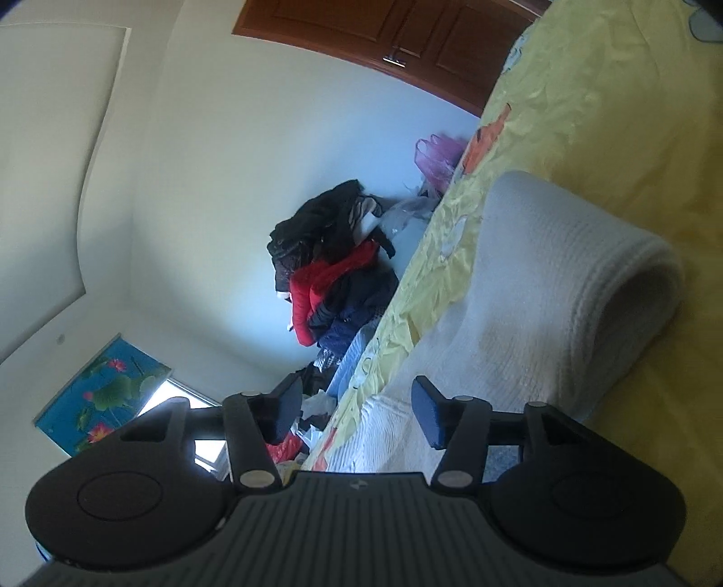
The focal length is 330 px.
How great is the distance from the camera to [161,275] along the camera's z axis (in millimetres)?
2815

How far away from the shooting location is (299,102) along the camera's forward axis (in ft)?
6.501

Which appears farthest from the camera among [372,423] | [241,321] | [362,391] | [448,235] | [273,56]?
[241,321]

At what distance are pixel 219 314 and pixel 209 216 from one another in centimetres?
91.3

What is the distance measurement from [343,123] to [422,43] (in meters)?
0.768

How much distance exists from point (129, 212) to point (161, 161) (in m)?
0.609

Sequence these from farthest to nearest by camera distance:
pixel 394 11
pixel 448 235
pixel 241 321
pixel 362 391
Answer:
pixel 241 321, pixel 394 11, pixel 362 391, pixel 448 235

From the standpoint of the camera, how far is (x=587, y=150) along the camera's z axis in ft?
0.496

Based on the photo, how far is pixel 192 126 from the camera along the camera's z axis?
2143mm

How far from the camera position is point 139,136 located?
7.059 feet

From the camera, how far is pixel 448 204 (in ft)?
1.661

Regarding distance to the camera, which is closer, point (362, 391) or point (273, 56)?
point (362, 391)

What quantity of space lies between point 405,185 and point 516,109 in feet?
6.267

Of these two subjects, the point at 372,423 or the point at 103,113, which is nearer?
the point at 372,423

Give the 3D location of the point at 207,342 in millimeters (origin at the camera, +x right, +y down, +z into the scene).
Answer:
(-1454, 410, 3106)

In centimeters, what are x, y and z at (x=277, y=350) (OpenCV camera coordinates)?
(-69.6, 44.1, 296.7)

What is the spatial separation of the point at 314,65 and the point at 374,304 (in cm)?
164.2

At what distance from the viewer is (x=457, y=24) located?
1522 mm

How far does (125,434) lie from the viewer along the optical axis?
63mm

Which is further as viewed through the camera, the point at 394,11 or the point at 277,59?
the point at 277,59

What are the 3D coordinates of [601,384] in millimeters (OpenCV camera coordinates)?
(87, 29, 94)

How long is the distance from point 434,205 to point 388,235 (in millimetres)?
320

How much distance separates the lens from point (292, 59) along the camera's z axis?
6.036ft
